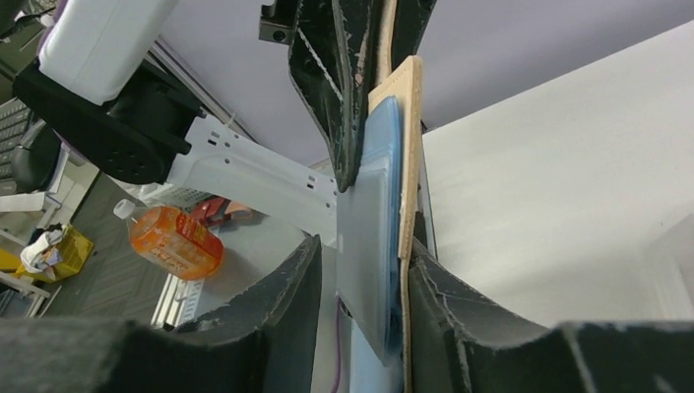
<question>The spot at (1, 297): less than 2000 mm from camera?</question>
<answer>No.</answer>
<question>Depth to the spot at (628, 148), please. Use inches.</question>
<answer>19.8 in.</answer>
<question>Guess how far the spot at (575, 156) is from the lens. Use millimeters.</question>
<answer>538 mm.</answer>
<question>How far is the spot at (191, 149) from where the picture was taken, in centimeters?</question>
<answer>39.3 cm.</answer>
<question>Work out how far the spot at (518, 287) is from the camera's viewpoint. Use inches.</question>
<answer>18.8 in.</answer>
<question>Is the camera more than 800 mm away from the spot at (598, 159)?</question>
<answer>No.</answer>
